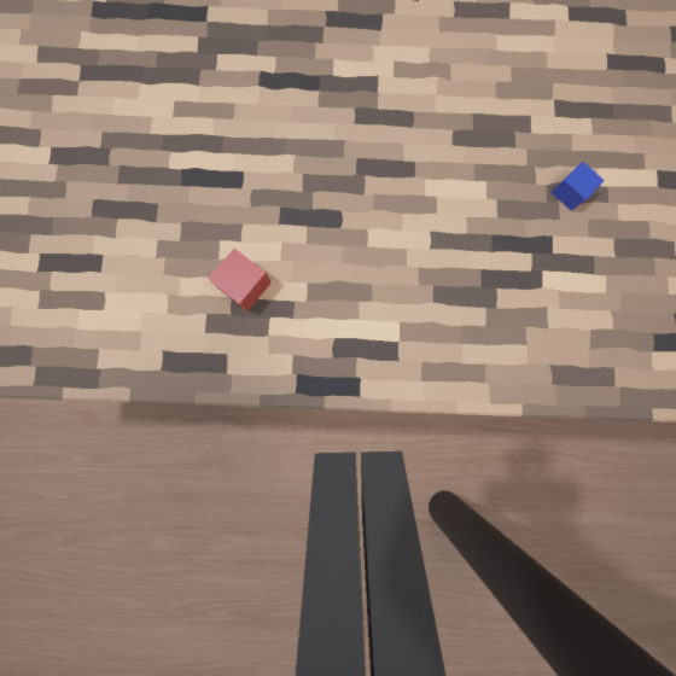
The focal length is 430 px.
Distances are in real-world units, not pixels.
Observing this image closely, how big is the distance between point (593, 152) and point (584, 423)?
0.986 metres

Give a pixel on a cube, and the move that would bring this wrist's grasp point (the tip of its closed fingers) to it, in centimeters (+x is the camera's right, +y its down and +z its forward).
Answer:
(577, 186), offset (20.2, -16.1, 27.8)

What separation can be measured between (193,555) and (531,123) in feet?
3.928

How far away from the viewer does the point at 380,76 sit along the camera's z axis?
0.408m

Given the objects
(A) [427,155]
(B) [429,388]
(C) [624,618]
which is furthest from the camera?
(C) [624,618]

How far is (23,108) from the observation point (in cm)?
39.9

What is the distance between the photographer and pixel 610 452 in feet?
3.845

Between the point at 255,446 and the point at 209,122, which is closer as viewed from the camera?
the point at 209,122

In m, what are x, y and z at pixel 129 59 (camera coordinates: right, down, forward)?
(-0.198, -0.265, 0.407)

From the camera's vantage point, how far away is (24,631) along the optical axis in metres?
1.094

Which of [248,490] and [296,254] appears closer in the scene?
[296,254]

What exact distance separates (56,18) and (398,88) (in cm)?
33.7

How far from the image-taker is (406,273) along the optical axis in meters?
0.384

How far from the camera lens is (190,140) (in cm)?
39.7

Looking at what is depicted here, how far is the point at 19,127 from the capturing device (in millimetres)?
397

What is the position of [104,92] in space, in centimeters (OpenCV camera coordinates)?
(-22.0, -23.1, 40.2)

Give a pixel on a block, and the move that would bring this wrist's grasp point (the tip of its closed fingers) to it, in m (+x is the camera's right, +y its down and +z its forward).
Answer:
[240, 279], offset (-0.083, -0.078, 0.255)

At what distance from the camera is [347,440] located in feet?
3.829

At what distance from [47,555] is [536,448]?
1.331 metres
